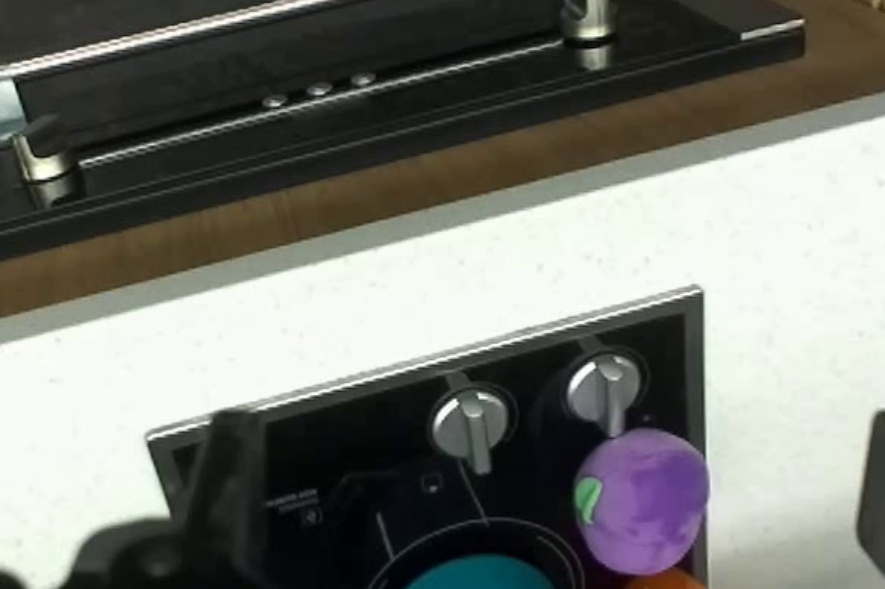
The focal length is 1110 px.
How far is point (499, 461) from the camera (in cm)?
61.1
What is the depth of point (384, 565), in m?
0.632
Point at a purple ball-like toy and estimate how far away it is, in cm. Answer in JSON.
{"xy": [646, 473], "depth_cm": 56.4}
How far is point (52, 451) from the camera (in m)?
0.565
